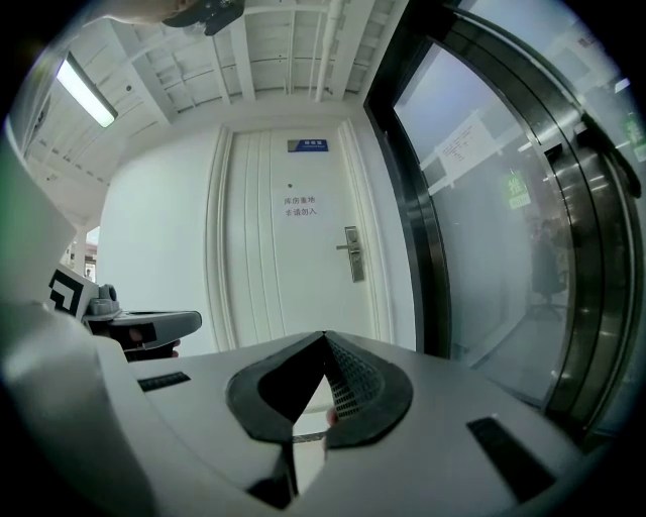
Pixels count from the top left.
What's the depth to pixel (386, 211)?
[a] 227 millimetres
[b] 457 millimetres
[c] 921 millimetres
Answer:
c
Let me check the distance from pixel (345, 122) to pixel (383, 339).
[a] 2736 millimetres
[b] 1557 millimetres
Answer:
b
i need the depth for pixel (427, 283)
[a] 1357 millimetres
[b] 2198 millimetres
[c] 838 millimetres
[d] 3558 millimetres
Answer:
c
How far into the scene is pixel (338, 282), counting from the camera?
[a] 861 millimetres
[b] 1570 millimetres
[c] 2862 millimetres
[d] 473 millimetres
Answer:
a
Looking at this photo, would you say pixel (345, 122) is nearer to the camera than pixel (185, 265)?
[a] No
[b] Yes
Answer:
a
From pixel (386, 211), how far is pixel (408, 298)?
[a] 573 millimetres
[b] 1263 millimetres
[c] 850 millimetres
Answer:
a
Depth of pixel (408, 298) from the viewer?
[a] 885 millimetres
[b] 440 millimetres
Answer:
a
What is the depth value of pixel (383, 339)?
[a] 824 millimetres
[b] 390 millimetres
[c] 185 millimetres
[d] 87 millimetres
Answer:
a
